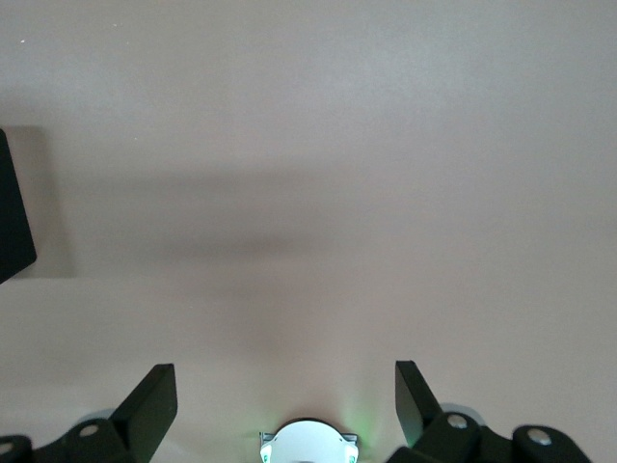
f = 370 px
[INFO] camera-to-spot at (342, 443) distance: 69.6 centimeters
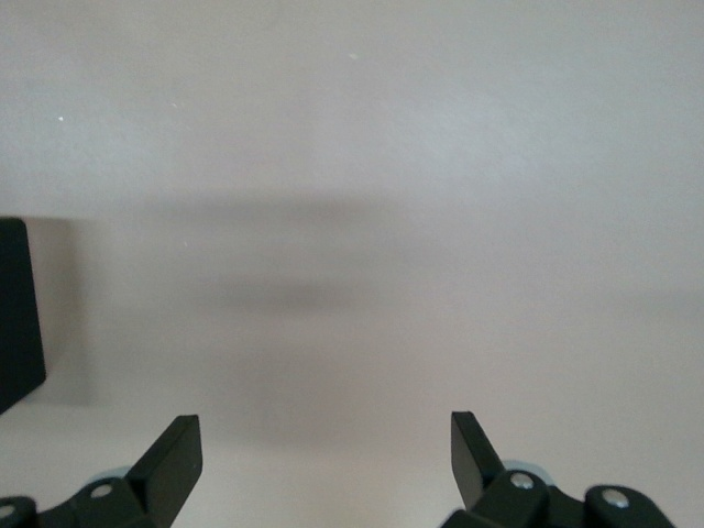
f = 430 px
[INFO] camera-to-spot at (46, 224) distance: 52.0 centimeters
